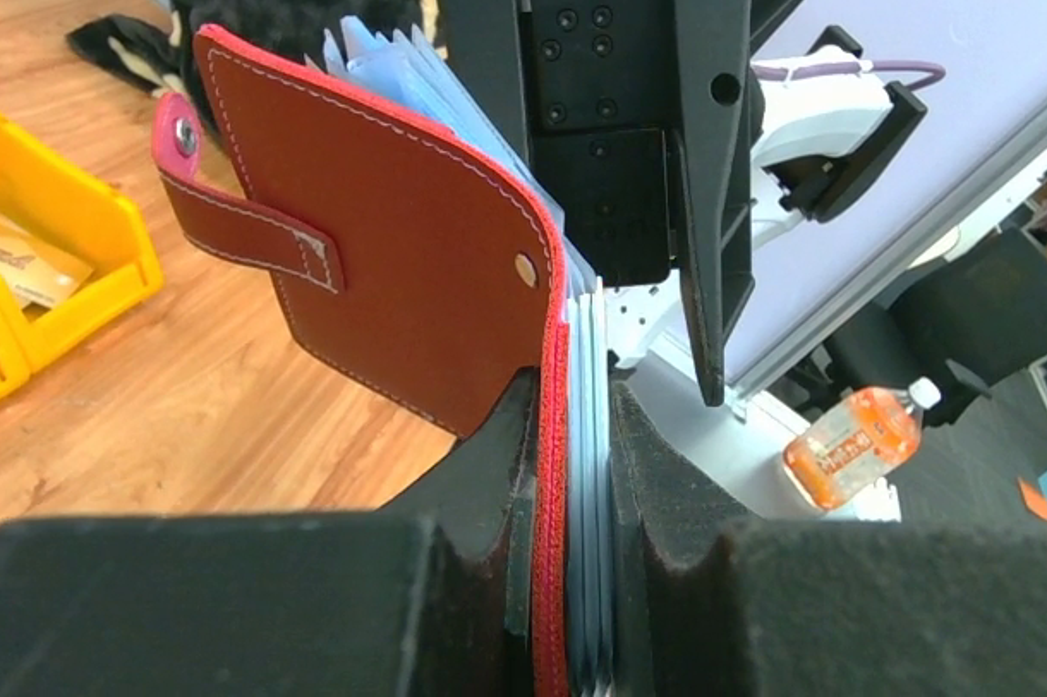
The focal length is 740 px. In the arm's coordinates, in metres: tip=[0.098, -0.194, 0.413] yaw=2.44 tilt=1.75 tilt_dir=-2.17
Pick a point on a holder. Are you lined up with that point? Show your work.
Holder: at (376, 217)
Spot straight below the gripper: below the picture
Offset right in the picture ≈ -0.049 m
Offset up in the picture ≈ 0.020 m
Picture right, in the arm's axes = (cos(yaw), sin(yaw)) = (cos(2.44), sin(2.44)) = (-0.764, 0.645)
Picture up, in the arm's axes = (-sin(yaw), cos(yaw)) = (-0.645, -0.764)
Move = offset right · picture right + offset up · picture up = -0.049 · (-0.764, 0.645) + 0.020 · (-0.645, -0.764) = (0.025, -0.047) m
Goal = tip + move = (0.098, -0.194) + (0.025, -0.047) = (0.123, -0.241) m
Length of the move = √(0.025² + (-0.047)²) = 0.053 m
Lined up (within 0.02 m)? 0.053 ≥ 0.02, so no
